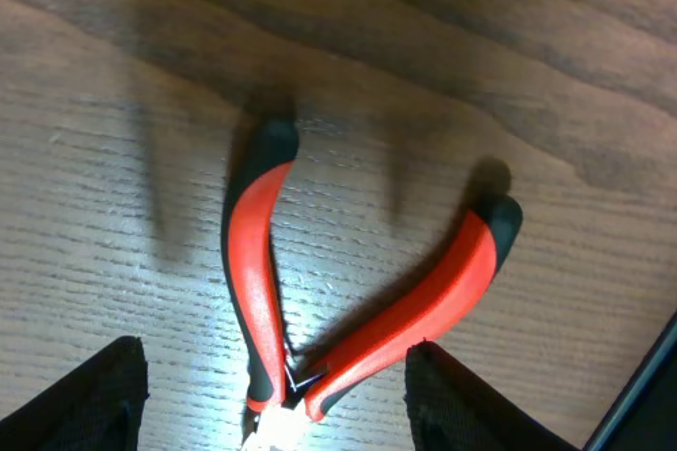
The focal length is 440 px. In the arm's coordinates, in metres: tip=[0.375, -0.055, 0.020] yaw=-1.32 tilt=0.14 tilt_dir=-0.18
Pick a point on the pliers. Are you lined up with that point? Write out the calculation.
Pliers: at (433, 306)
Where the gripper would land: (270, 309)
Error right in the image: about 0.044 m
Error up in the image: about 0.001 m
Image right, in the arm's axes = (cos(yaw), sin(yaw)) = (cos(-1.32), sin(-1.32)) = (0.248, -0.969)
Image up, in the arm's axes = (-sin(yaw), cos(yaw)) = (0.969, 0.248)
Move = error right * image right + error up * image up = 0.044 * (0.248, -0.969) + 0.001 * (0.969, 0.248) = (0.012, -0.042) m
New position = tip + move = (0.375, -0.055) + (0.012, -0.042) = (0.387, -0.097) m
Length of the move = sqrt(0.012^2 + (-0.042)^2) = 0.044 m
Lined up (within 0.02 m)? 0.044 >= 0.02, so no
